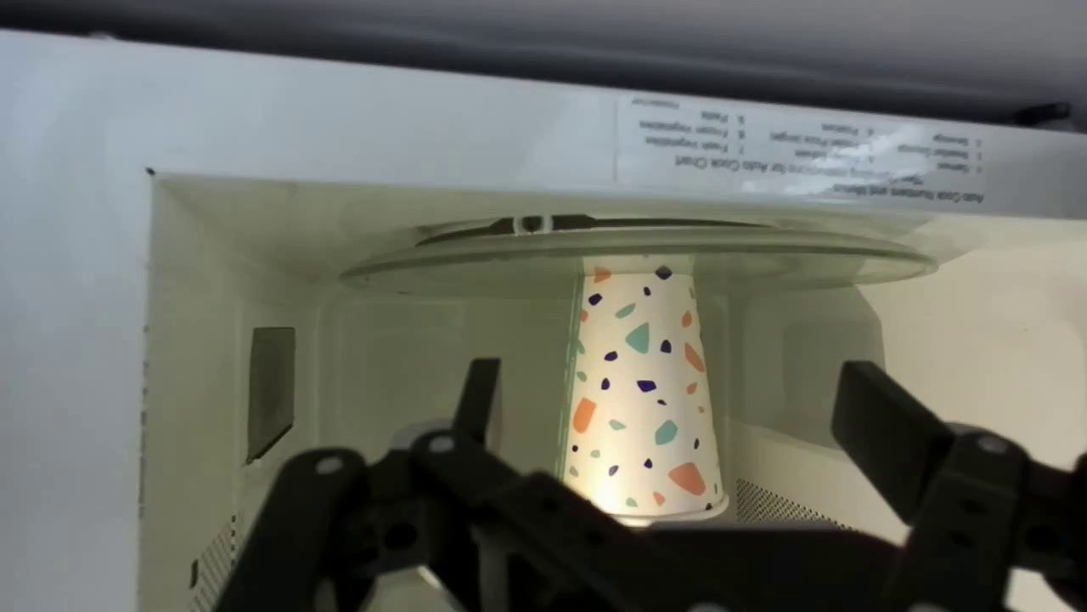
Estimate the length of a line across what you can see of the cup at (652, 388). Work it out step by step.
True size ≈ 6.4 cm
Endpoints: (569, 396), (707, 383)
Size in pixels = √((707 − 569)² + (396 − 383)²) = 139 px
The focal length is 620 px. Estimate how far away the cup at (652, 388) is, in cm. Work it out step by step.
Depth = focal length × true size / size in pixels = 620 × 6.4 / 139 = 28.5 cm
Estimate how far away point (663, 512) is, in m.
0.270
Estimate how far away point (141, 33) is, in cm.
16.7
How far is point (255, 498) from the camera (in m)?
0.246
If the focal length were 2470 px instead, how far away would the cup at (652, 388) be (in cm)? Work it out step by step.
Depth = focal length × true size / size in pixels = 2470 × 6.4 / 139 = 113.7 cm
